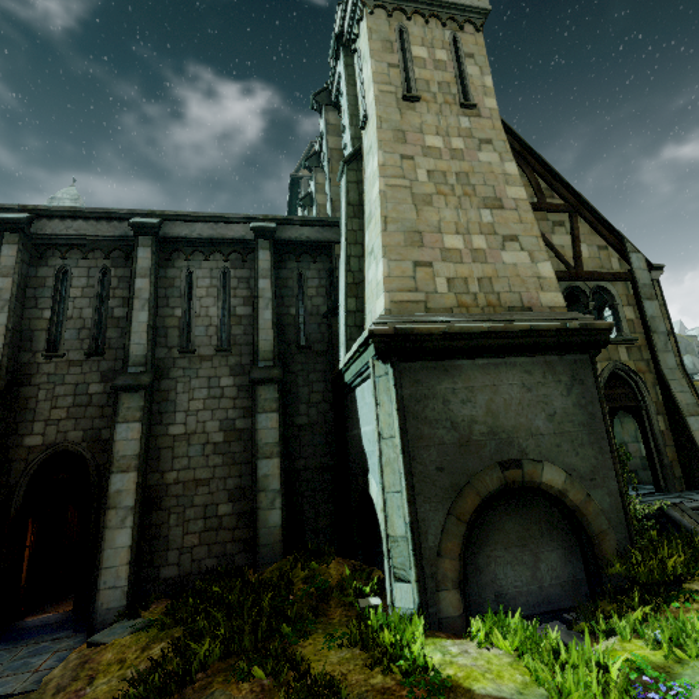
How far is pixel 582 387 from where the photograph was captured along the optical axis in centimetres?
876

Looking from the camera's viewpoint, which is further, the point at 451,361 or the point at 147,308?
the point at 147,308

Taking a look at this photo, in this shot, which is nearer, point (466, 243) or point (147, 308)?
point (466, 243)

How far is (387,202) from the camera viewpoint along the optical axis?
9674mm

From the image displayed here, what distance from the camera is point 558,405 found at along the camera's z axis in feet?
28.1

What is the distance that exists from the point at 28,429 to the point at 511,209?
13.0m

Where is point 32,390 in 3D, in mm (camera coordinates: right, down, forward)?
(-7897, 957, 11760)

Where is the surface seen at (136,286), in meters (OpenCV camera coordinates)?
(-5.75, -1.79, 12.35)

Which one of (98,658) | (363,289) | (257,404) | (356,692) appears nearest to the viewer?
(356,692)

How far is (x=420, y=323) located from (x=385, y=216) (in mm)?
2715

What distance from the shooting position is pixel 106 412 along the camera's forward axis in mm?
11882

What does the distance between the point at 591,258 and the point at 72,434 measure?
50.7ft

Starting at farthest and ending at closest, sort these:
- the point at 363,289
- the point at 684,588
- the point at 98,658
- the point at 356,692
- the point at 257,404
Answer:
the point at 257,404 → the point at 363,289 → the point at 98,658 → the point at 684,588 → the point at 356,692

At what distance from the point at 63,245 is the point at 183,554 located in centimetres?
888

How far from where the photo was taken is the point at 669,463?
39.4 ft

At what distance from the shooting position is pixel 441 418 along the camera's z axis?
8.10 m

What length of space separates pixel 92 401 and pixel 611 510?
1221cm

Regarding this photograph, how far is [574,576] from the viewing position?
8.19 m

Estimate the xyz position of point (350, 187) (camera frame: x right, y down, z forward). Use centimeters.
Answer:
(7, -440, 1154)

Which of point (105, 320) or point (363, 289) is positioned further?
point (105, 320)

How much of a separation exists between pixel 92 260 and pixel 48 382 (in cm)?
348

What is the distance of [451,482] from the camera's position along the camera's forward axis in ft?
25.8

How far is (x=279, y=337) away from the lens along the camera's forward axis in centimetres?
1317
